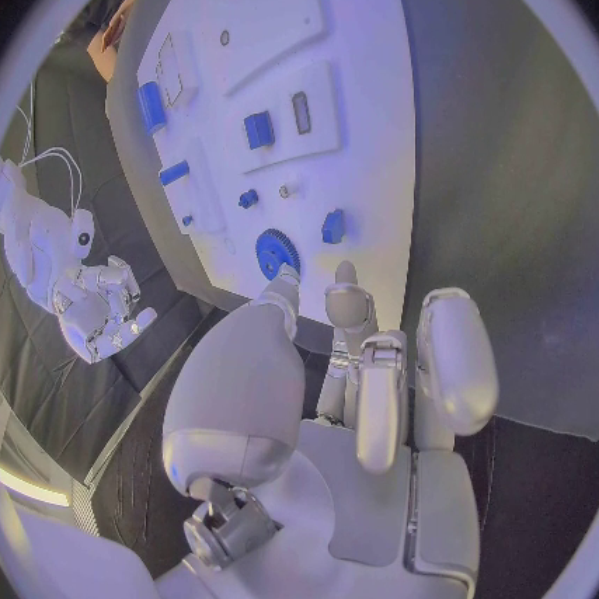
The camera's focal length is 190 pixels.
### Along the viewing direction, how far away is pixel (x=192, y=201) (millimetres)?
Roughly 248 mm from the viewpoint.

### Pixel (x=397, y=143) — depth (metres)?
0.099 m, roughly.

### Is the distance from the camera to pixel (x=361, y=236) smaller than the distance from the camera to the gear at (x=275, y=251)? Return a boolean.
True

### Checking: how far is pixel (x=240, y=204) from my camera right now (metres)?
0.187 m or so.

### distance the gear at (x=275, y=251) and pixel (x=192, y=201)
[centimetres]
I'd say 16.1 cm.

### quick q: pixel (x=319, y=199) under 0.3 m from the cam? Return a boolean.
True

